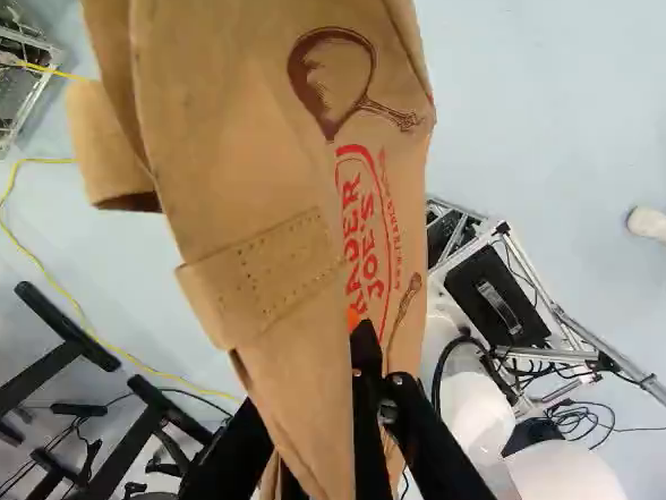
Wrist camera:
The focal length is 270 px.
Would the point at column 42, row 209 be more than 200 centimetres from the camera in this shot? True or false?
False
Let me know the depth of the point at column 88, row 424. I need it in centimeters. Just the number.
150
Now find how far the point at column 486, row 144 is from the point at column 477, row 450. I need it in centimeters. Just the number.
100
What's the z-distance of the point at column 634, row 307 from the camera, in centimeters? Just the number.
120
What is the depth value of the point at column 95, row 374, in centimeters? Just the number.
139
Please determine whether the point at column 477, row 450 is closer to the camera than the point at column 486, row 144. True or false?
True
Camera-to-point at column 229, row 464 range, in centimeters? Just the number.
9
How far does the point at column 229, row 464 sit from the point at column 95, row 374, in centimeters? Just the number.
189
